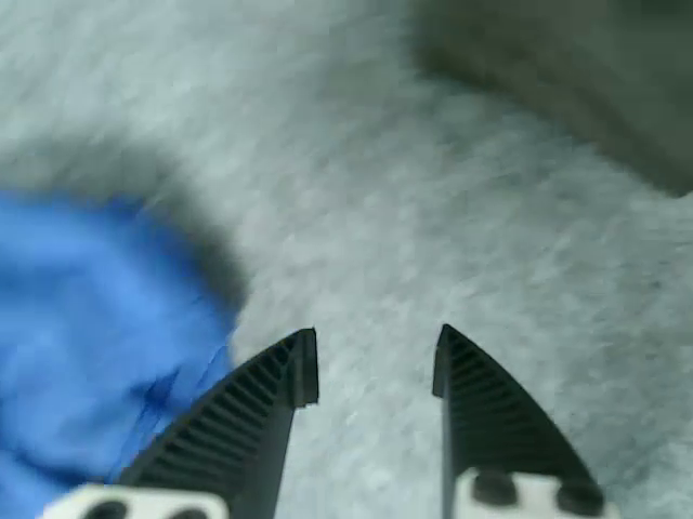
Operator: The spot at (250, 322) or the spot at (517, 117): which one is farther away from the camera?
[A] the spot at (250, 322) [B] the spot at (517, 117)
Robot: A
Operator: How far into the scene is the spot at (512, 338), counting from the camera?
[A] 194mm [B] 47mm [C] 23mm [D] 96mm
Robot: A
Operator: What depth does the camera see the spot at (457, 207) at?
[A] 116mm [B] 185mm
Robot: B
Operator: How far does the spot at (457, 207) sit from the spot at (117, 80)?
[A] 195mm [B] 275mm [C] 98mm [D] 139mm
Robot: D
